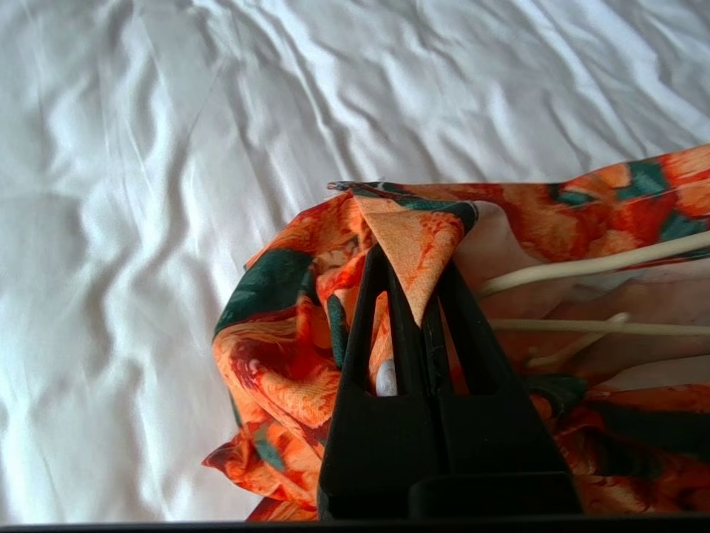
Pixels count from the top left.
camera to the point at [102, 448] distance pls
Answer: 25.5cm
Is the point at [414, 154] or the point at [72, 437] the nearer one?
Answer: The point at [72, 437]
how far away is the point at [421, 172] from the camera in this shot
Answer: 36.3cm
